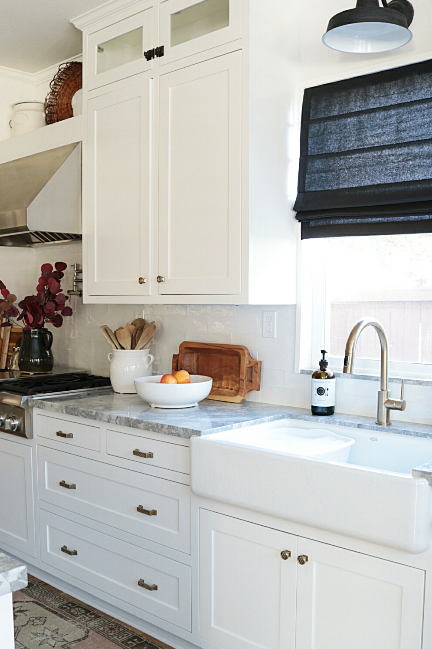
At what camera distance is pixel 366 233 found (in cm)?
269

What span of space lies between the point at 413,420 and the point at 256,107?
1379 mm

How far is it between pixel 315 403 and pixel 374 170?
959 mm

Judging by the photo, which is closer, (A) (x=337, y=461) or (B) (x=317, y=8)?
(A) (x=337, y=461)

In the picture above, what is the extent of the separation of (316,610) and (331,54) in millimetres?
2174

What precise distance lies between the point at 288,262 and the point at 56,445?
1347mm

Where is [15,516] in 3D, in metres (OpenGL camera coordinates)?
(-1.01, -0.97, -3.33)

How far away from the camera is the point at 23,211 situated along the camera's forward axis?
3343mm

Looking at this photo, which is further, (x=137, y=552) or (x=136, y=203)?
(x=136, y=203)

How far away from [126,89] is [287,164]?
88cm

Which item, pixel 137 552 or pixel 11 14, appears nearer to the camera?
pixel 137 552

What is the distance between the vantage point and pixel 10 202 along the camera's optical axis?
3.52 meters

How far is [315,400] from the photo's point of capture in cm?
271

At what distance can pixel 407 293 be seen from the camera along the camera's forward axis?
265cm

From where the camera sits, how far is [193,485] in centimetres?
234

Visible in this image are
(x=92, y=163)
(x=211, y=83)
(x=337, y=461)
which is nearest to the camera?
(x=337, y=461)

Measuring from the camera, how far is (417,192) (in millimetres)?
2515

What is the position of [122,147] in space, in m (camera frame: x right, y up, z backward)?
(-0.44, 0.83, -3.19)

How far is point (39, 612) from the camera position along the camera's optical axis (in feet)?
9.37

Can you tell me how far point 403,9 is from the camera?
2467 millimetres

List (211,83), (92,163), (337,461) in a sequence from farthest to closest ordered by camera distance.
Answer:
1. (92,163)
2. (211,83)
3. (337,461)

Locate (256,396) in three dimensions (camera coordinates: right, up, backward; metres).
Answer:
(0.19, -0.34, -3.08)

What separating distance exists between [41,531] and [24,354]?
109cm
